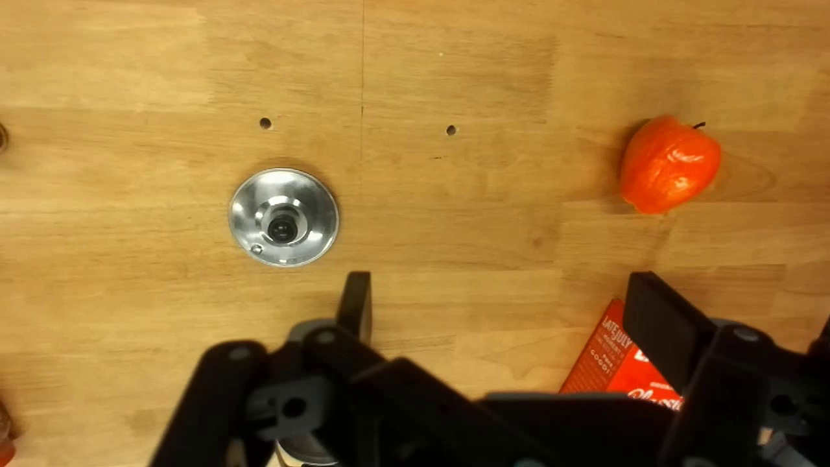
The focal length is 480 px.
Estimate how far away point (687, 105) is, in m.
0.448
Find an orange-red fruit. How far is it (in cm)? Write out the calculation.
Position in the image: (672, 154)
Edge pixels: (629, 143), (700, 191)
Size in pixels = √((700 - 629)² + (191 - 143)²) = 86 px
Real size ≈ 7.3 cm
Distance = focal length × real size / size in pixels = 480 × 7.3 / 86 = 40.7 cm
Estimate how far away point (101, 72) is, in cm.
36.0
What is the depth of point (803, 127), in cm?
47.8
